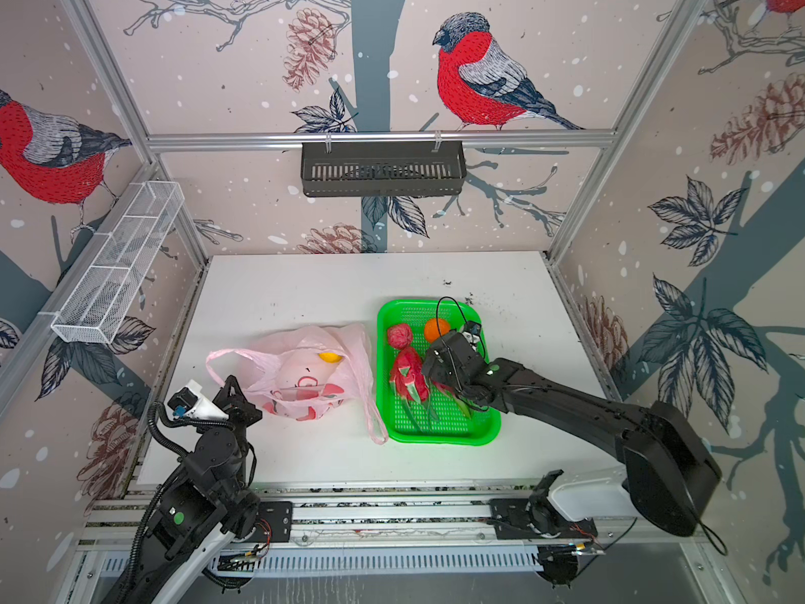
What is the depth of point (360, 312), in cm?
108.3
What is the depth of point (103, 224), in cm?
81.5
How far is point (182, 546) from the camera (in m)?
0.516
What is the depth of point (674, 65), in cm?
81.5
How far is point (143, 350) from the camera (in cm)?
97.0
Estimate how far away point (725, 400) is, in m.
0.674
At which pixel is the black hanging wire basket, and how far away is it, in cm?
(348, 169), 110.3 cm
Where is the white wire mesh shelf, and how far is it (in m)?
(114, 266), 0.795 m
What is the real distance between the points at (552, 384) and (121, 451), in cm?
93.2
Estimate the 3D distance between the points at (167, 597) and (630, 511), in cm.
69.0
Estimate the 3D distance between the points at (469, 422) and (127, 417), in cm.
81.8
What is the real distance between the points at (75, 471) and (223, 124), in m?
0.835
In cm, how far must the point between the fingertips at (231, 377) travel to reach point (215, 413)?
11.0
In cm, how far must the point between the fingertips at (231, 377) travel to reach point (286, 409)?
12.9
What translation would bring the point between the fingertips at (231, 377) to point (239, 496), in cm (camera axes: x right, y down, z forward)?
3.8, 19.5, -7.0
